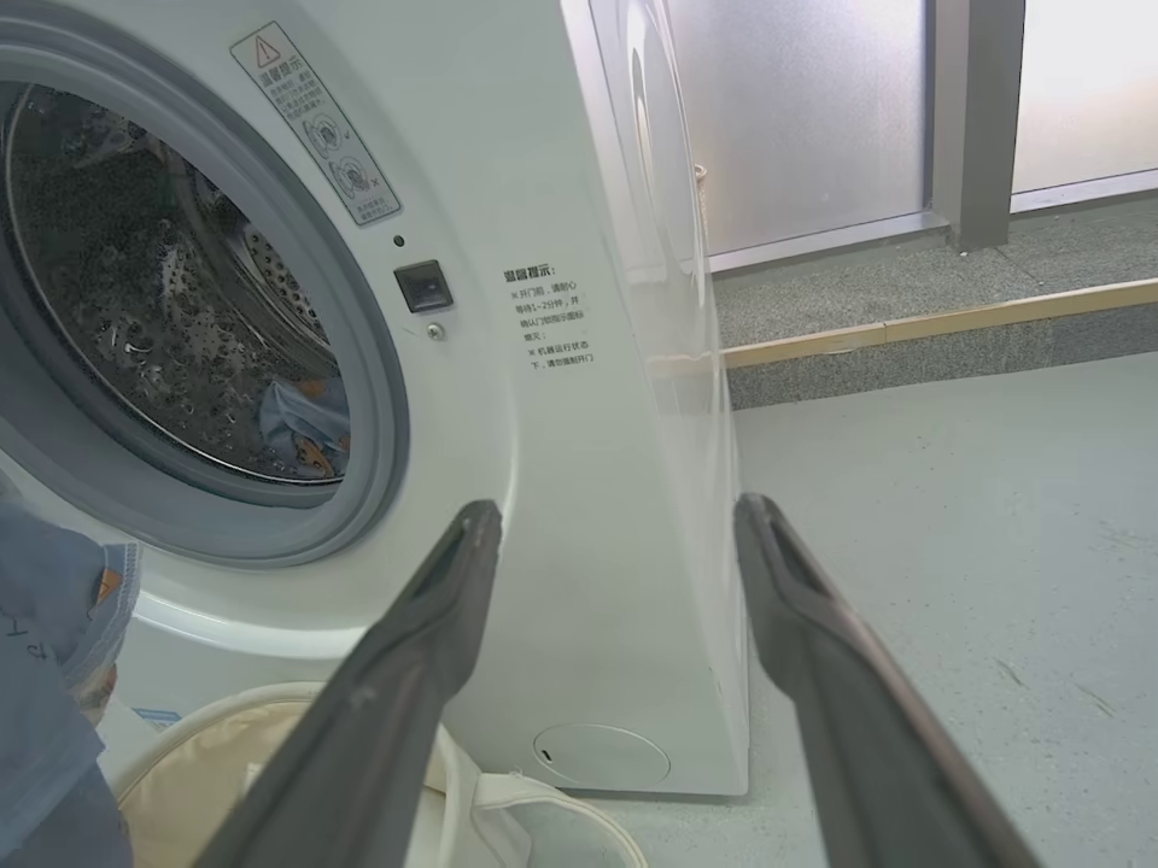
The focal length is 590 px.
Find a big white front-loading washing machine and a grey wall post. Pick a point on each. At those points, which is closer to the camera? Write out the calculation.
Big white front-loading washing machine: at (423, 172), depth ≈ 23.6 cm
Grey wall post: at (976, 104), depth ≈ 94.8 cm
Depths: 23.6 < 94.8
Answer: big white front-loading washing machine
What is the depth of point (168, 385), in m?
0.49
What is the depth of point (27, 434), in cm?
39.1
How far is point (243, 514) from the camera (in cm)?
44.5
